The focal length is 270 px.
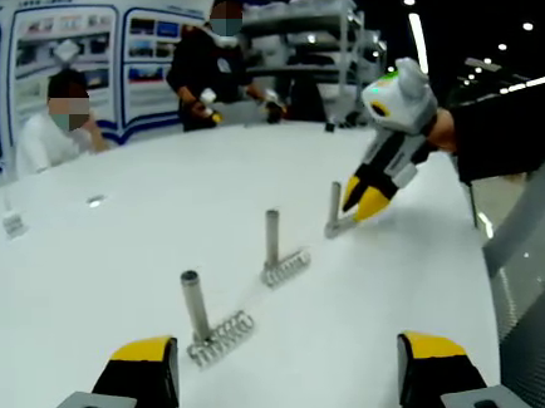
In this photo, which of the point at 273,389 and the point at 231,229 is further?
the point at 231,229

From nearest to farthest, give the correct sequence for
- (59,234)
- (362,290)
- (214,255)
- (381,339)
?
(381,339) < (362,290) < (214,255) < (59,234)

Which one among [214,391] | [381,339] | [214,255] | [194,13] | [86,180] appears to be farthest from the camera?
[194,13]

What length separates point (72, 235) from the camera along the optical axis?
0.296 metres

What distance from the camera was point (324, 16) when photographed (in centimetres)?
202.8

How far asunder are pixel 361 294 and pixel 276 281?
0.076 metres

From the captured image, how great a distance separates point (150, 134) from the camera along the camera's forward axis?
2260mm

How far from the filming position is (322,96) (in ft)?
7.452

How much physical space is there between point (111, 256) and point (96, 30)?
2267 mm

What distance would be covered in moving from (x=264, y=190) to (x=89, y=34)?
219.9 centimetres

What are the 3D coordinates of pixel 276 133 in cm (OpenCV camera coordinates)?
(1.8, -30.7, 113.4)

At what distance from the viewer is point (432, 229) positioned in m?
0.324

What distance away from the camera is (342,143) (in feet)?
3.115

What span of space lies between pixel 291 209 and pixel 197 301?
0.249 m

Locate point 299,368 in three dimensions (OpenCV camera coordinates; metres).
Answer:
(0.017, 0.106, 0.148)

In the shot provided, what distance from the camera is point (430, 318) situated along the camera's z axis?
0.178 m

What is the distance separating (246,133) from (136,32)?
1736 mm

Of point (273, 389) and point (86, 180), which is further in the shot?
point (86, 180)

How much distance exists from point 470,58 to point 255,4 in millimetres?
3559

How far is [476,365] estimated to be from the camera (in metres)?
0.124

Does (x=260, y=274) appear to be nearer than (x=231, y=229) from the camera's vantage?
Yes

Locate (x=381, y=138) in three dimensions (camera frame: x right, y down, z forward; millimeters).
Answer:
(142, -87, 323)

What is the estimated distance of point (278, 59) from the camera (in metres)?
2.579
